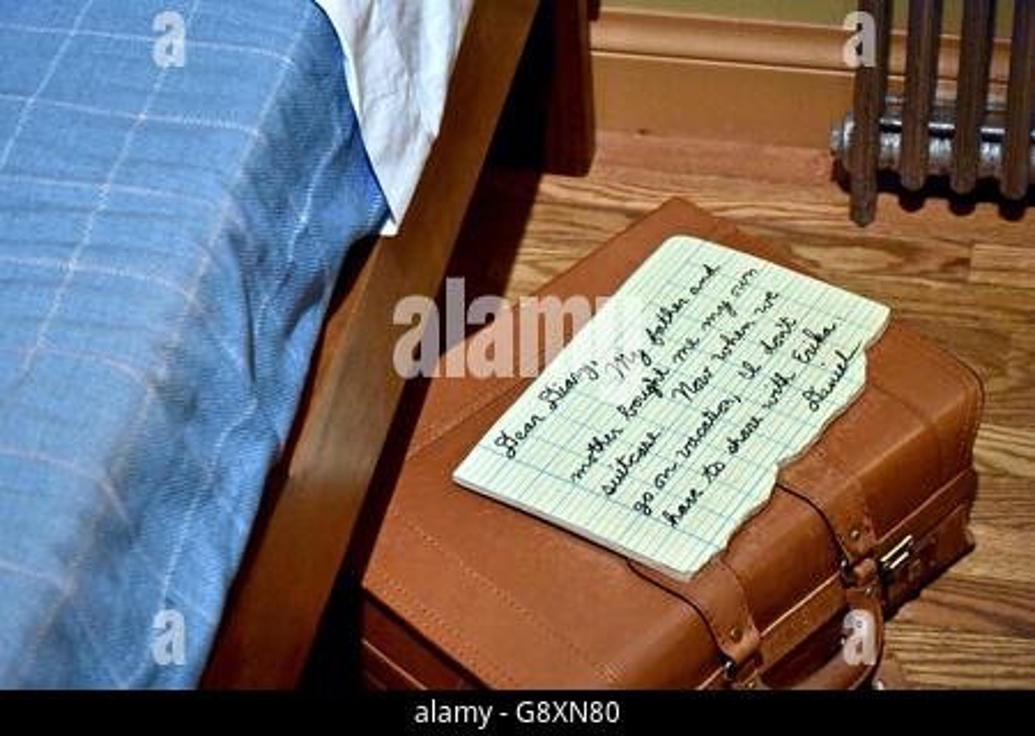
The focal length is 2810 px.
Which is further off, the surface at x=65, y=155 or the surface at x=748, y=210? The surface at x=748, y=210
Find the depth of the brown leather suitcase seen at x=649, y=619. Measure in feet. 6.0 ft
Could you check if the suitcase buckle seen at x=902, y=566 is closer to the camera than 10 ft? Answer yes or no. Yes
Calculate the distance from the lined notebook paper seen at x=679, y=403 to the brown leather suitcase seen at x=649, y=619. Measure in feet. 0.6 ft
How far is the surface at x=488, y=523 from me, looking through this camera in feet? 6.2 ft
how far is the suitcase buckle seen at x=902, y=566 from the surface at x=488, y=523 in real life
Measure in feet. 1.0 ft
